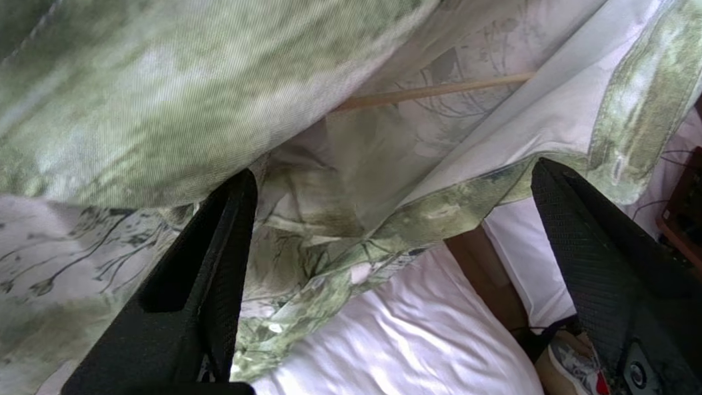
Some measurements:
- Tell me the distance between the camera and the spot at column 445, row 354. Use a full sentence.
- From the viewpoint of this photo, the spot at column 445, row 354 is 70.0 cm away.
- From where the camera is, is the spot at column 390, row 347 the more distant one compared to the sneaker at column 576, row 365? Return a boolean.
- false
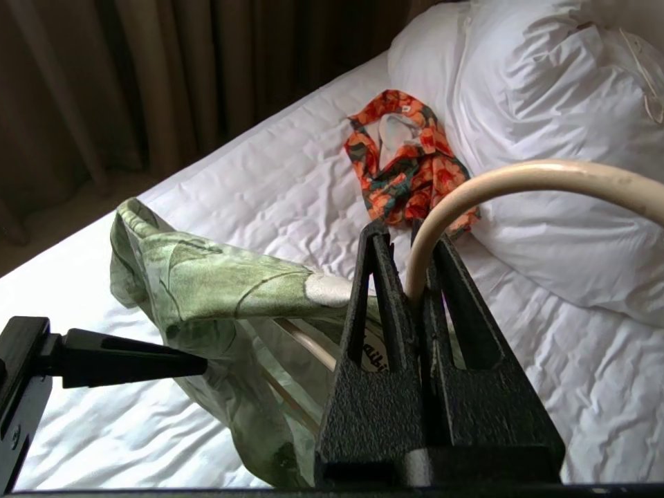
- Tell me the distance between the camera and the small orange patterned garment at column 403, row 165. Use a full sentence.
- From the viewpoint of this photo, the small orange patterned garment at column 403, row 165 is 96.4 cm away.
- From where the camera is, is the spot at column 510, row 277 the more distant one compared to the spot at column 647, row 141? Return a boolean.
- true
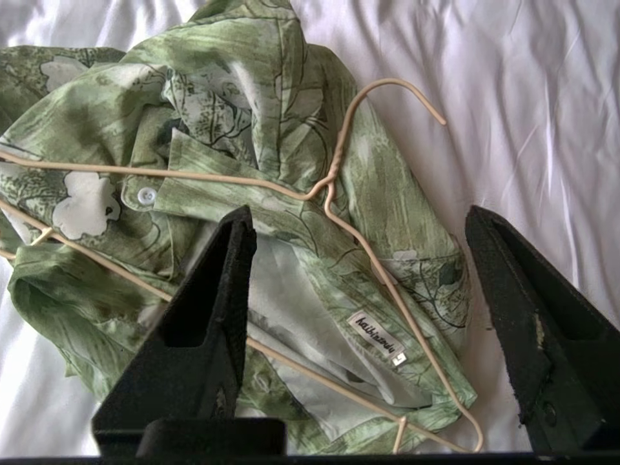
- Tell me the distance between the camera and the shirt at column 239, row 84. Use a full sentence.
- From the viewpoint of this photo, the shirt at column 239, row 84 is 25.7 cm away.
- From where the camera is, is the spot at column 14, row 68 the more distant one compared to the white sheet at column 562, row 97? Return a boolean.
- false
